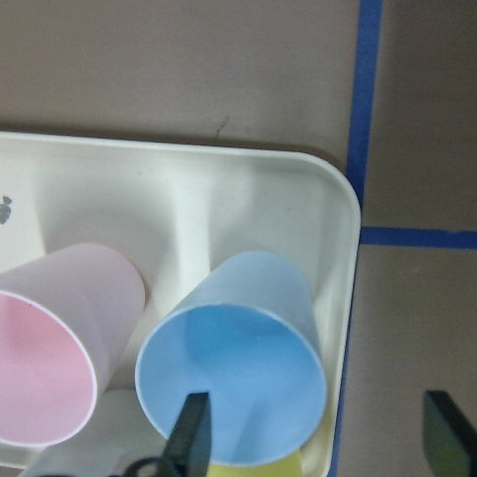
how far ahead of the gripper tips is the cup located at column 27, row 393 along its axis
1.5 inches.
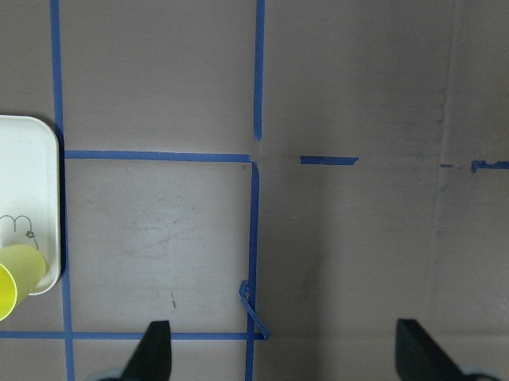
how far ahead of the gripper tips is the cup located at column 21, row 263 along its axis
9.8 inches.
